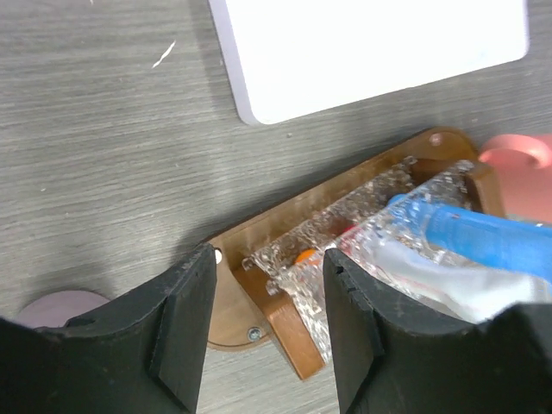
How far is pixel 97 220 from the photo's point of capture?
0.886 feet

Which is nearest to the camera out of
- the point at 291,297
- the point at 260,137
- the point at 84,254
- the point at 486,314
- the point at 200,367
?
the point at 200,367

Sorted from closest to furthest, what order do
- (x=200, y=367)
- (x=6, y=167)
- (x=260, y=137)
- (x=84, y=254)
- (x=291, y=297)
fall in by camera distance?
(x=200, y=367)
(x=291, y=297)
(x=6, y=167)
(x=84, y=254)
(x=260, y=137)

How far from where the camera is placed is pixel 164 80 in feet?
0.891

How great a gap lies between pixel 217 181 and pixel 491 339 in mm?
270

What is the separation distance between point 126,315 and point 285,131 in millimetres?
253

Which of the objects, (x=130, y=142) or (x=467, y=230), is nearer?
(x=467, y=230)

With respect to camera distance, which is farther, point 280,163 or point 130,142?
point 280,163

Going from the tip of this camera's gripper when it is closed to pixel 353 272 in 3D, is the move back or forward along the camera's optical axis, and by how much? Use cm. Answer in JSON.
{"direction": "back", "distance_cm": 4.1}

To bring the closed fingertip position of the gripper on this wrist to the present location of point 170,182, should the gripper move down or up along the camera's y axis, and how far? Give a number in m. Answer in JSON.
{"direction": "up", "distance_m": 0.038}

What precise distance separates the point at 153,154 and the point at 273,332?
0.155 meters

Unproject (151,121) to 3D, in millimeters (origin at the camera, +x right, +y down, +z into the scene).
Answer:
(-91, -63, 273)

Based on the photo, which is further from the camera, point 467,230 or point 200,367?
point 467,230

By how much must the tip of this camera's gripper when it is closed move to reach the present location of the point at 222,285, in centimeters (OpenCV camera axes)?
(-3.7, 4.2, 13.6)

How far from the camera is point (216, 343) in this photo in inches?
11.48

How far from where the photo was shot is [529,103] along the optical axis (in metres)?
0.408

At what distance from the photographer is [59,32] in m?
0.244

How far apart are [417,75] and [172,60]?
192 mm

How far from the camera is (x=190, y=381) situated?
104 millimetres

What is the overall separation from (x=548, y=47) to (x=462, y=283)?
0.363m

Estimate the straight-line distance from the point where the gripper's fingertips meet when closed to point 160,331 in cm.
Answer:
7.5

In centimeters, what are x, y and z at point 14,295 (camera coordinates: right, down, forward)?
(-18.4, 6.2, 25.8)

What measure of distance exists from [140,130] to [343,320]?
22.5cm

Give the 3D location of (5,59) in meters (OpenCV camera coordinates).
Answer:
(-0.173, -0.094, 0.235)

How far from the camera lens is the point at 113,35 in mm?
255

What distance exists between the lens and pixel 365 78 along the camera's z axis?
0.286m

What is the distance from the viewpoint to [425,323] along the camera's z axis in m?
0.070
